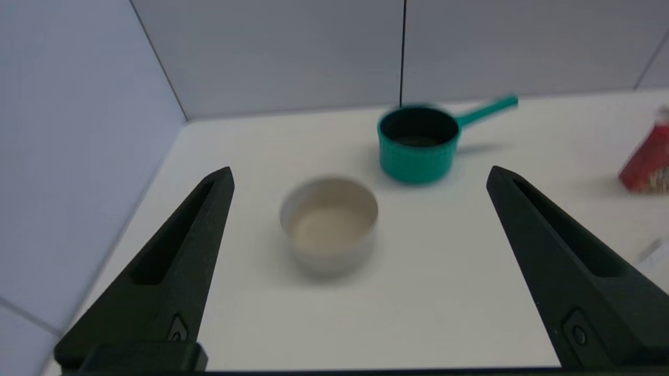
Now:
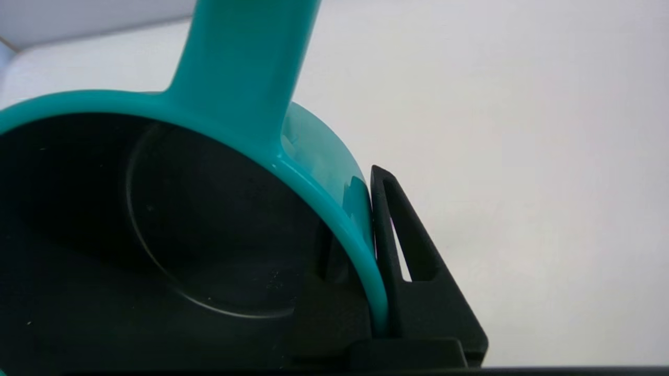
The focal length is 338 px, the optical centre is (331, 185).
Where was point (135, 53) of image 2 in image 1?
[252, 123]
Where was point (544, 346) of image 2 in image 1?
[466, 264]
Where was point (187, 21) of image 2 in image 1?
[283, 111]
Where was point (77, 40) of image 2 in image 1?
[220, 116]
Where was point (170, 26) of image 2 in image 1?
[273, 113]
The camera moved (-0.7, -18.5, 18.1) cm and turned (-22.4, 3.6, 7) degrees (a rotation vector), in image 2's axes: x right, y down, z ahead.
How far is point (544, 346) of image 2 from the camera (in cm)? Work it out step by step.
In image 1: (466, 264)
Lens distortion: small
Without the rotation = (466, 264) rotated by (22.4, -3.6, -7) degrees = (442, 115)
Shift in y = 115 - 346 = -231 px
Pixels from centre = 115 - 185 = -70 px
Depth = (focal length · move down - pixels from centre · move ahead) / shift = (338 · (-18.5) - (-70) · 18.1) / (-231) = (-6253 - (-1267)) / (-231) = -4986 / (-231) = 21.6 cm
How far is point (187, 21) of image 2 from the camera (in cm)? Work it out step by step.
In image 1: (283, 111)
Lens distortion: small
Without the rotation = (283, 111) rotated by (22.4, -3.6, -7) degrees = (230, -41)
Shift in y = -41 - 21 = -62 px
Pixels from centre = -41 - 185 = -226 px
Depth = (focal length · move down - pixels from centre · move ahead) / shift = (338 · (-18.5) - (-226) · 18.1) / (-62) = (-6253 - (-4090.6)) / (-62) = -2162.4 / (-62) = 34.9 cm
